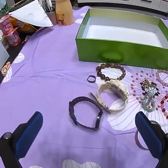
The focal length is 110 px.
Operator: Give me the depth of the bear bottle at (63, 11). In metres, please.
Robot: 0.368 m.
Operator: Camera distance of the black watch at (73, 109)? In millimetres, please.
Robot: 222 mm.
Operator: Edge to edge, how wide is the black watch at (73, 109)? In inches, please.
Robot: 2.6 in.
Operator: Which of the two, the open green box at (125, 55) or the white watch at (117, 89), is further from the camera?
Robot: The open green box.
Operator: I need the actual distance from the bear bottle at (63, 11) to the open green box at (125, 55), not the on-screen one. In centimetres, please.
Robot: 29.7 cm.
